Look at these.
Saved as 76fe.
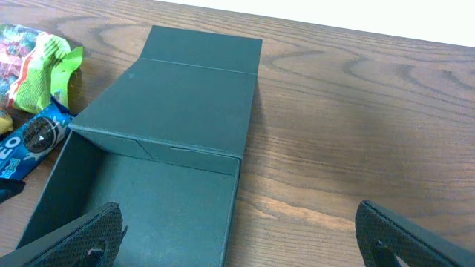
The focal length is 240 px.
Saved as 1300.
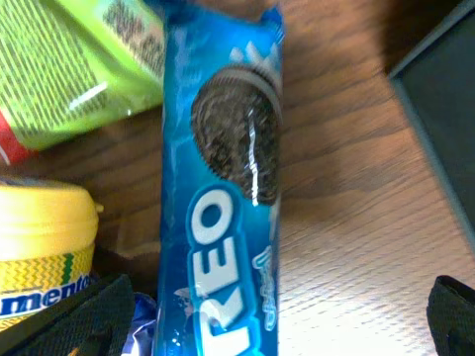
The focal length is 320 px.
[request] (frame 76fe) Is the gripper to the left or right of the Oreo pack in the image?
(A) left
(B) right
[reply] (B) right
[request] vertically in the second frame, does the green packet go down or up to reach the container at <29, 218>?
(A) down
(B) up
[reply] (A) down
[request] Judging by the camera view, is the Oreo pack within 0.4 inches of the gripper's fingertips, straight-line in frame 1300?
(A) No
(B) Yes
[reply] (A) No
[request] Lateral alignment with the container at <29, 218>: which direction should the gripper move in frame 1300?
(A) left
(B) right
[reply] (A) left
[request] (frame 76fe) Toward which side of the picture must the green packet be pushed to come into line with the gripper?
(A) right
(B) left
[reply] (A) right
